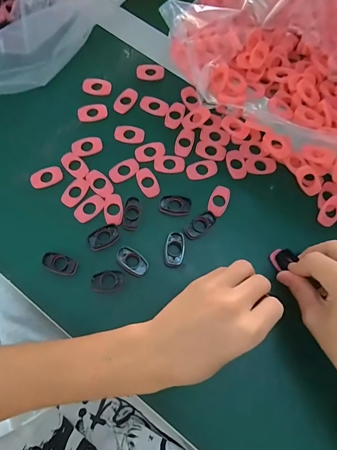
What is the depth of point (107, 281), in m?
0.28
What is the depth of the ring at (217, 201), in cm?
30.9
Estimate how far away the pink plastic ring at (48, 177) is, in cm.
31.3
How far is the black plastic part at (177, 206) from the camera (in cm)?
30.4
